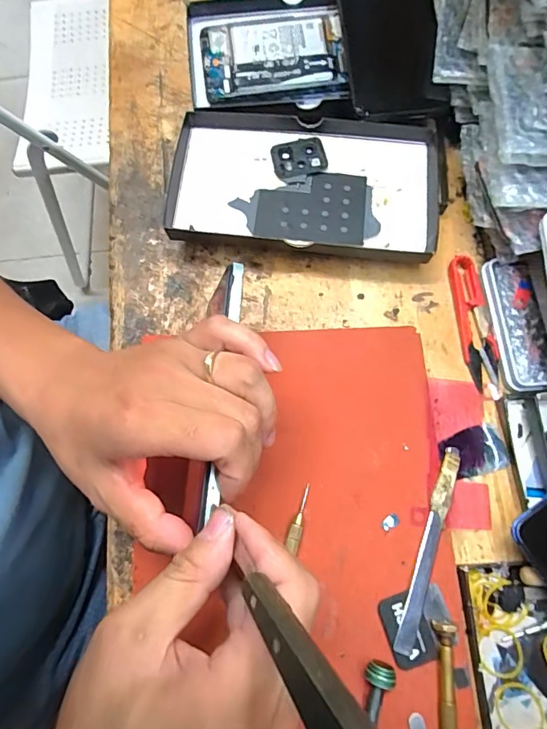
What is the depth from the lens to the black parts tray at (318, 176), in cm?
36.1
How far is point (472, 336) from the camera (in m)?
0.338
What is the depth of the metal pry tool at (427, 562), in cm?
29.5
